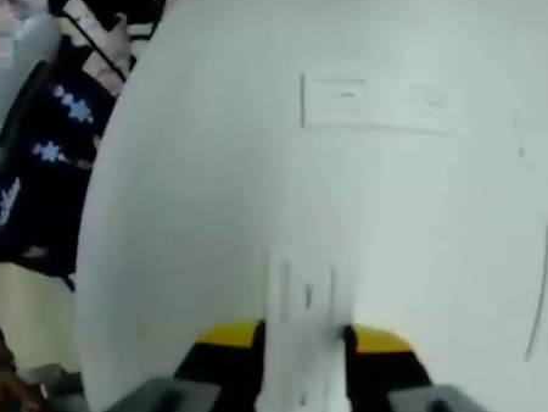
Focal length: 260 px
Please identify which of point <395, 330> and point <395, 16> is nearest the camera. Looks like point <395, 330>.
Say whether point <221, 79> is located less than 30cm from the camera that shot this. yes
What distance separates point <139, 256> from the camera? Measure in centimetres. The depth is 13.3cm.
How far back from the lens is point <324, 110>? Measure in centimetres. 13.3cm or so.
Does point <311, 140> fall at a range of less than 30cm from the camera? yes
